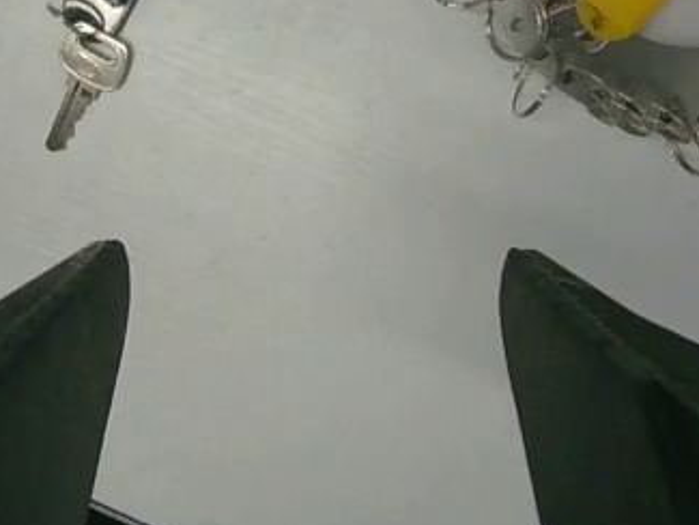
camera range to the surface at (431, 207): 11.7 inches
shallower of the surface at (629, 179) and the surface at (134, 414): The surface at (629, 179)
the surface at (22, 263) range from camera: 13.3 inches
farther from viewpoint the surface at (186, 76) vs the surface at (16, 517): The surface at (186, 76)
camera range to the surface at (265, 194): 12.1 inches
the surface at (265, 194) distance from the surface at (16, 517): 8.5 inches
